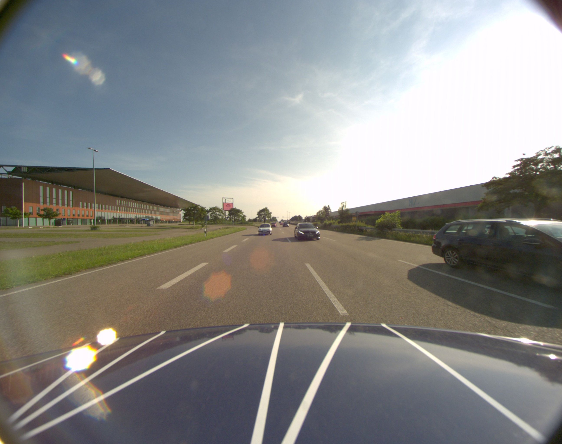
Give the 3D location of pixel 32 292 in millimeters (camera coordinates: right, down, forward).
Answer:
(-6667, 1814, 5278)

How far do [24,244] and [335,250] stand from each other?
32024mm

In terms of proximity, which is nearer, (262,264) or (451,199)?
(262,264)

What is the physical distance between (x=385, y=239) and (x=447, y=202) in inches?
1750

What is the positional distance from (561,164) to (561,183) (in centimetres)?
434

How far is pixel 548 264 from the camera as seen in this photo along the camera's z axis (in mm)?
4399

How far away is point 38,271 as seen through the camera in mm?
7345

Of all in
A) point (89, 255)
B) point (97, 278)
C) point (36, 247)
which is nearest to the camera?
point (97, 278)

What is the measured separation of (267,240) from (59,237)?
33.0 metres

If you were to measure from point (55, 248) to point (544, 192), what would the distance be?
175 feet

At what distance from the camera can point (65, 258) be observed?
10447mm

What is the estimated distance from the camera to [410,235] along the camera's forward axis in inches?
313

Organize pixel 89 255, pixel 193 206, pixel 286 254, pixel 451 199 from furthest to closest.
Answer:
pixel 193 206
pixel 451 199
pixel 89 255
pixel 286 254

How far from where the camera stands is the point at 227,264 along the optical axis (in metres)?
8.14

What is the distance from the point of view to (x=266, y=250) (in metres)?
12.0

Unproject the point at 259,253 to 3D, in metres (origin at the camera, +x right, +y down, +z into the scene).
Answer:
(-1.23, 1.59, 10.63)

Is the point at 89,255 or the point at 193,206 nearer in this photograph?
the point at 89,255

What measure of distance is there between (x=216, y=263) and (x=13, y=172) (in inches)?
4318

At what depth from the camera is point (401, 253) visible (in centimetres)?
962

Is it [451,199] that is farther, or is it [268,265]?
[451,199]

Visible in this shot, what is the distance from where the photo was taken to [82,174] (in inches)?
2989

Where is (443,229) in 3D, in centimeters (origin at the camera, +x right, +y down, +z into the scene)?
(532, 16, 649)

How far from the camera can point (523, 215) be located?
42.1 metres
